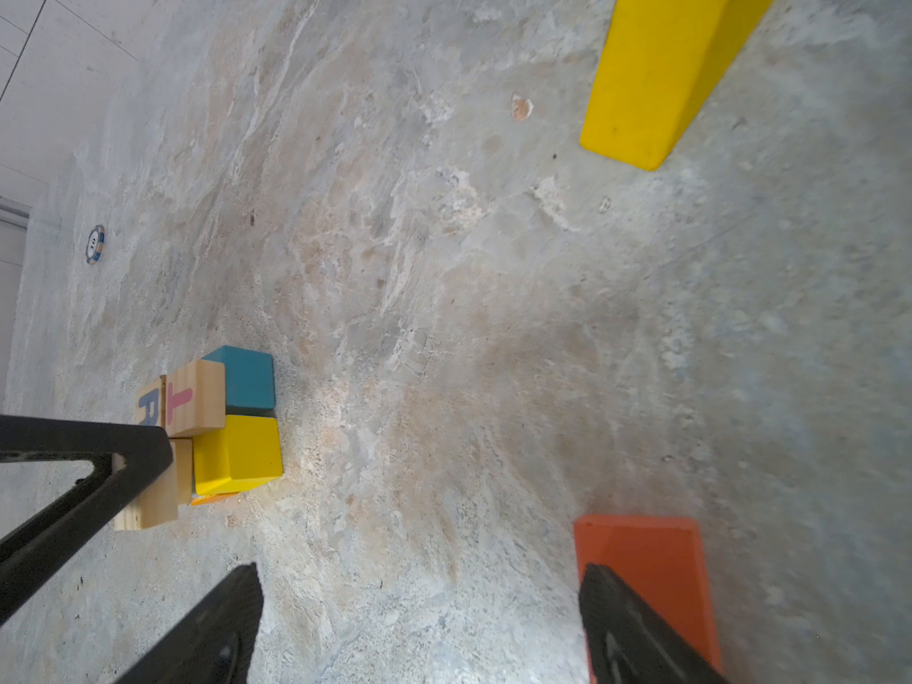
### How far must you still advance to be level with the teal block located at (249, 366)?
12 cm.

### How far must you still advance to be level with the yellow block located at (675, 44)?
7 cm.

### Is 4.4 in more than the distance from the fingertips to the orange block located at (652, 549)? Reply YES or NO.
YES

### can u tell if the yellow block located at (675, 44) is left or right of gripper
right

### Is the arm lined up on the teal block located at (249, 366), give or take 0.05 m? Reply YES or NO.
NO

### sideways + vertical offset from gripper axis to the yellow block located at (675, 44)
Right: 7 cm, then up: 11 cm.

